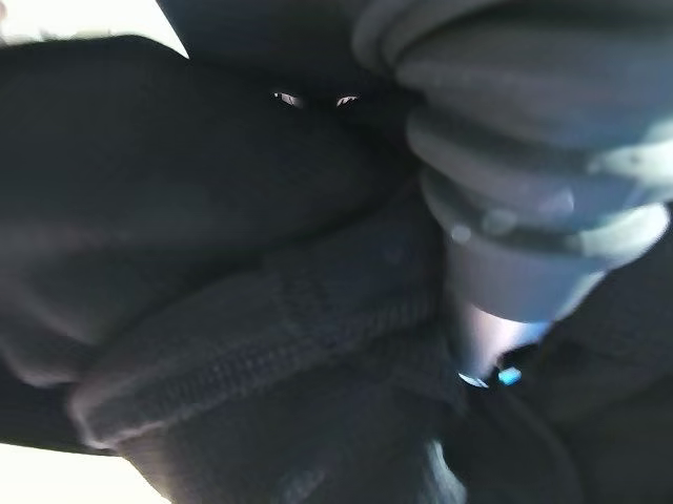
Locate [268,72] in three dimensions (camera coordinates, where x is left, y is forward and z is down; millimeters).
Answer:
(16, 68, -41)

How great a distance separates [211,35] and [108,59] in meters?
0.03

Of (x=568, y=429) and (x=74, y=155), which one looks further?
(x=568, y=429)

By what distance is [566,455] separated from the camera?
9.6 cm

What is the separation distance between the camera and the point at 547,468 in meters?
0.09

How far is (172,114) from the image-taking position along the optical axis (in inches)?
2.75

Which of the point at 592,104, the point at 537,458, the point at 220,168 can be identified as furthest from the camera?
the point at 537,458

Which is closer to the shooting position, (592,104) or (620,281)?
(592,104)

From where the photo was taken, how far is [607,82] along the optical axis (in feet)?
0.13

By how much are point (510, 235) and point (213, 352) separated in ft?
0.19

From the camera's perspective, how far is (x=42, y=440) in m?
0.12

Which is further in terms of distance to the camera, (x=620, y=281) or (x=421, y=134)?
(x=620, y=281)

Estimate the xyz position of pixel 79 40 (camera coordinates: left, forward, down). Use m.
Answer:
(0.060, 0.073, -0.052)

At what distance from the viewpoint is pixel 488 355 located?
74mm

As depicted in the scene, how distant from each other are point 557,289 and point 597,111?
29 mm

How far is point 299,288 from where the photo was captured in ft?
0.20

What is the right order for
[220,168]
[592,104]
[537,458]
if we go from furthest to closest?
1. [537,458]
2. [220,168]
3. [592,104]

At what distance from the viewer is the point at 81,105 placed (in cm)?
7.0

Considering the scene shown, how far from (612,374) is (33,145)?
0.498ft

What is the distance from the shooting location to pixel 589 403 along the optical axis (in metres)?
0.09

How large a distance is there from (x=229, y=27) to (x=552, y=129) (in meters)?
0.06

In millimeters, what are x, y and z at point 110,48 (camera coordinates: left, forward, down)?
(52, 72, -49)
